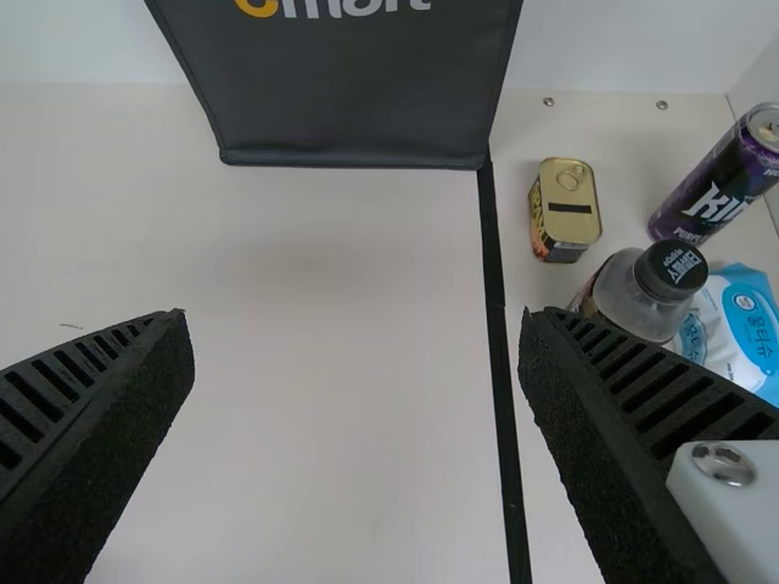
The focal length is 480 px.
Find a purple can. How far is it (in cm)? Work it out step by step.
Location: (721, 175)
Opposite edges: (702, 159), (749, 203)
Span in the image = sqrt((749 - 702)^2 + (203 - 159)^2) = 64 px
Physical span ≈ 5.5 cm
Depth = focal length * physical span / span in the image = 480 * 5.5 / 64 = 41.2 cm
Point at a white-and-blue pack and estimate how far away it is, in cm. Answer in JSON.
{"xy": [740, 329], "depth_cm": 41.4}
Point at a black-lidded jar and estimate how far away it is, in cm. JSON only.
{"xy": [645, 291], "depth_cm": 31.6}
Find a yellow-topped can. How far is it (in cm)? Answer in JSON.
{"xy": [566, 206], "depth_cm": 47.2}
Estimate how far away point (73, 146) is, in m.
0.55
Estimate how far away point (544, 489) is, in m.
0.41
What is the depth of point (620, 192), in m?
0.54
